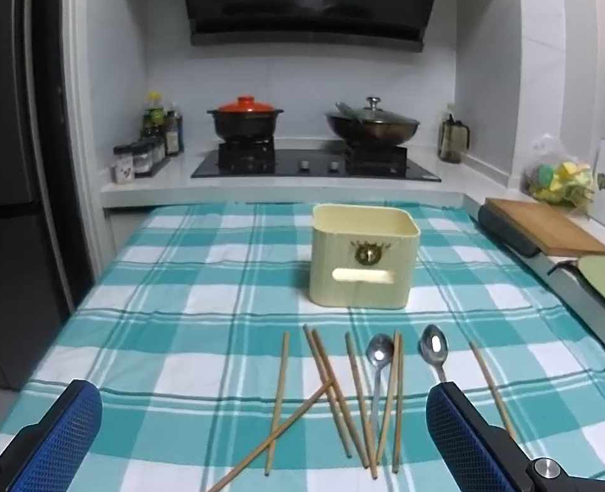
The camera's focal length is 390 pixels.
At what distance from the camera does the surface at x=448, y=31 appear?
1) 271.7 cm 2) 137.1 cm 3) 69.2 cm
2)
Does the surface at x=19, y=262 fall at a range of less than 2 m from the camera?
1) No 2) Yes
2)
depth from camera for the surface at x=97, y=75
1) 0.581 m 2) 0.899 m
2)
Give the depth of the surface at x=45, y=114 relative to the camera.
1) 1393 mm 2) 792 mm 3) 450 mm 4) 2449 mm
2)
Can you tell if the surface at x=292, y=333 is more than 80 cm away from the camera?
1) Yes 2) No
2)
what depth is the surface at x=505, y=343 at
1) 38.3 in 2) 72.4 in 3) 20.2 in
3)
